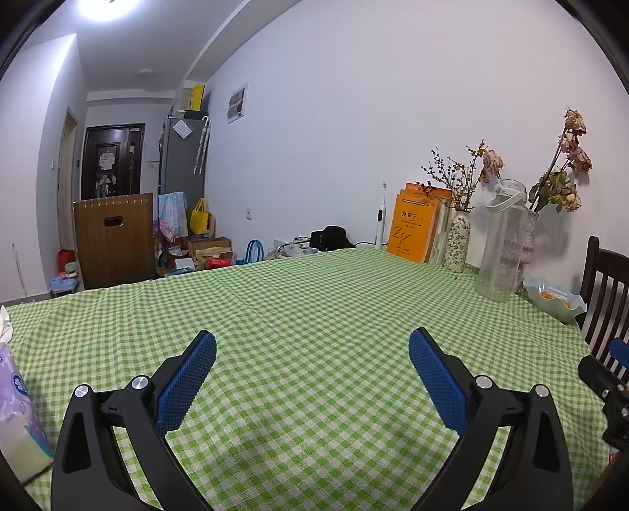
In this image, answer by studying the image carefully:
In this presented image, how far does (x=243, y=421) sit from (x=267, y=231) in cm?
152.9

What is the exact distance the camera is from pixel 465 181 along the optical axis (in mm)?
618

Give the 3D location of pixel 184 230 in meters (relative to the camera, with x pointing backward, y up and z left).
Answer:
(-2.247, 0.352, 1.323)

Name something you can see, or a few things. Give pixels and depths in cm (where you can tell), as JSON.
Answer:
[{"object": "green checked tablecloth", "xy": [315, 299], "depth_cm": 41.8}, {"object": "wall stand orange books", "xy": [413, 228], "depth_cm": 73.3}, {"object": "patterned vase", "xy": [456, 244], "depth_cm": 63.1}, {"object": "clear jug", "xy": [503, 244]}, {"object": "tissue pack", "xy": [16, 413]}]

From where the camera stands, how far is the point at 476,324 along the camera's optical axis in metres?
0.349

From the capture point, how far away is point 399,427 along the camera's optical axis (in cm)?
16.9

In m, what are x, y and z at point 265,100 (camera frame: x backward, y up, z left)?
(-1.467, 1.218, 0.338)

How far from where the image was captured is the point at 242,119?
173.5 cm

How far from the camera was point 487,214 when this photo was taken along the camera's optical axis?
63.4cm

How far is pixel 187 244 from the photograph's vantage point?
6.859 ft

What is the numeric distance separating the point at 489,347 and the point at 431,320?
4.53 inches

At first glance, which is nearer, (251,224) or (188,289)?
(188,289)

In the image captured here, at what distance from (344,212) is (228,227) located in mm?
1363

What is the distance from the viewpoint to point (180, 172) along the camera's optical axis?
7.586 feet

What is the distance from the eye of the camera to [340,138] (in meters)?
1.057

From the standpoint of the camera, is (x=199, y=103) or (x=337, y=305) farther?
(x=199, y=103)

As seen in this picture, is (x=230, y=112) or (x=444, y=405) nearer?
(x=444, y=405)

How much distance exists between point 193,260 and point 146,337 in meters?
1.710
